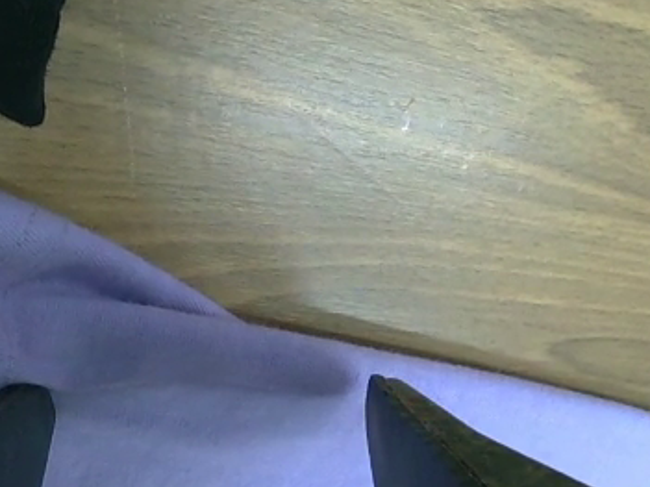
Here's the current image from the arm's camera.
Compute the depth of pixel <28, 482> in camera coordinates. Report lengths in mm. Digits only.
127
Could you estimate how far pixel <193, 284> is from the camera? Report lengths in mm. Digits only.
153
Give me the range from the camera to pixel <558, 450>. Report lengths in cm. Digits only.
20.2
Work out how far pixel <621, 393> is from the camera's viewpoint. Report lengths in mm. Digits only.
214
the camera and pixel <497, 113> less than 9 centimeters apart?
No
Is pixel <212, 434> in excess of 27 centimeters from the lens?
No
